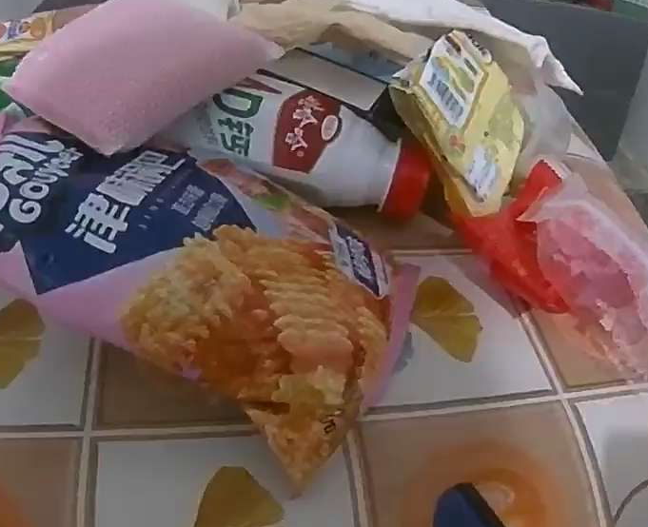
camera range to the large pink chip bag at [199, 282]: 19 centimetres
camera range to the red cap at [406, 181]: 29 centimetres
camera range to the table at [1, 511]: 18 centimetres
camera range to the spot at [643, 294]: 25 centimetres
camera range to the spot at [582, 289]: 26 centimetres
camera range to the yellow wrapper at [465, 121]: 29 centimetres
